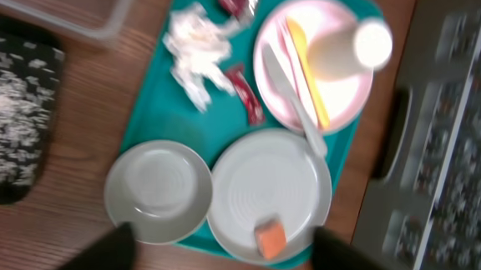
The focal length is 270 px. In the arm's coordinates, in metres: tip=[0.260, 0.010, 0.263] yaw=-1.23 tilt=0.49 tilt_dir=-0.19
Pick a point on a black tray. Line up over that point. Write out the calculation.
Black tray: at (6, 189)
Where the gripper would land: (169, 157)
Gap right in the picture ≈ -0.185 m
Gap up in the picture ≈ -0.036 m
Picture right, in the arm's axes = (cos(yaw), sin(yaw)) = (cos(-1.23), sin(-1.23)) = (0.334, -0.942)
Picture up, in the arm's axes = (-sin(yaw), cos(yaw)) = (0.942, 0.334)
Move = gap right × picture right + gap up × picture up = -0.185 × (0.334, -0.942) + (-0.036) × (0.942, 0.334) = (-0.096, 0.162) m
New position = tip + move = (0.260, 0.010) + (-0.096, 0.162) = (0.164, 0.172) m
Length of the move = √((-0.096)² + 0.162²) = 0.188 m
Lined up before the move (within 0.02 m)? 0.188 ≥ 0.02, so no
